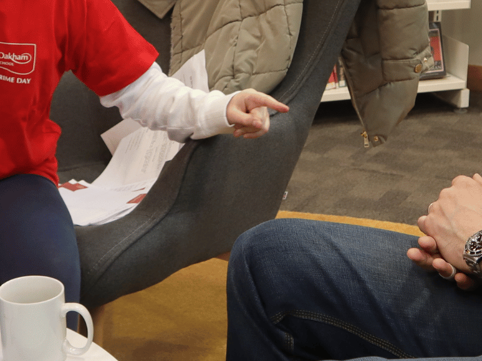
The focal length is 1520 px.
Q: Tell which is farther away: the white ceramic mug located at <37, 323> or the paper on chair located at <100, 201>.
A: The paper on chair is the more distant one.
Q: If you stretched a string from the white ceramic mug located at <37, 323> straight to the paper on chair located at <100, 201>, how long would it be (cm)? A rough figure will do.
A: I get 74 cm.
